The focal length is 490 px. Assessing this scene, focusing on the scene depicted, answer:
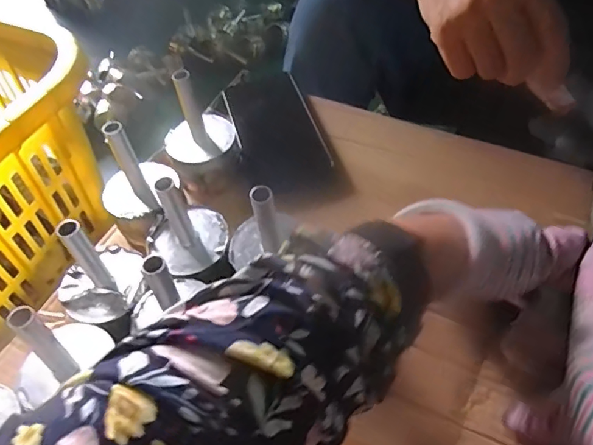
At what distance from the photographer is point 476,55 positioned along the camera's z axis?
34.3cm

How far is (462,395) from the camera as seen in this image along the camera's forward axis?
0.328 m

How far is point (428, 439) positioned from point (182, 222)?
217mm

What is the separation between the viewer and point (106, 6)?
4.211 ft

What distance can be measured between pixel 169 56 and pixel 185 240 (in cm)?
83.4

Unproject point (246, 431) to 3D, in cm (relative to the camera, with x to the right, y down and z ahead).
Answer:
(-1.8, 7.5, 17.4)

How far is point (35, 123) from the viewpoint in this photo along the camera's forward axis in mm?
475

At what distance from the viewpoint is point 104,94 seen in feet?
3.385

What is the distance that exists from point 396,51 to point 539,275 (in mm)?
317

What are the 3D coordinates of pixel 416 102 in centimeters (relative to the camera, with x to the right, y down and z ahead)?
(13.3, -13.2, 54.1)

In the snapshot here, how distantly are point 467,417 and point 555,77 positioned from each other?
24.3 cm

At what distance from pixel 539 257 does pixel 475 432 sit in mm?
123

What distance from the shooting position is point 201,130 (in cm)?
42.4

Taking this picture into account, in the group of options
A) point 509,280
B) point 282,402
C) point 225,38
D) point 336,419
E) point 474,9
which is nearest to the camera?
point 282,402

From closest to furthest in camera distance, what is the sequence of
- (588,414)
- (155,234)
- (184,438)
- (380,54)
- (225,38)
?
(184,438), (588,414), (155,234), (380,54), (225,38)

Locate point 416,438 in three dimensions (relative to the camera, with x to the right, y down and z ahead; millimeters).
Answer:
(76, 138, 312)

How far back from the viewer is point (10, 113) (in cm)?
46.7

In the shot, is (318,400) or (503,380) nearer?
(318,400)

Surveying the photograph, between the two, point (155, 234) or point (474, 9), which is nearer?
point (474, 9)

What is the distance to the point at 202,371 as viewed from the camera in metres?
0.176

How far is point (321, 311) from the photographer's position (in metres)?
0.204

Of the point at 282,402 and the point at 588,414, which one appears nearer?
the point at 282,402

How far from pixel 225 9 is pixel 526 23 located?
3.287ft
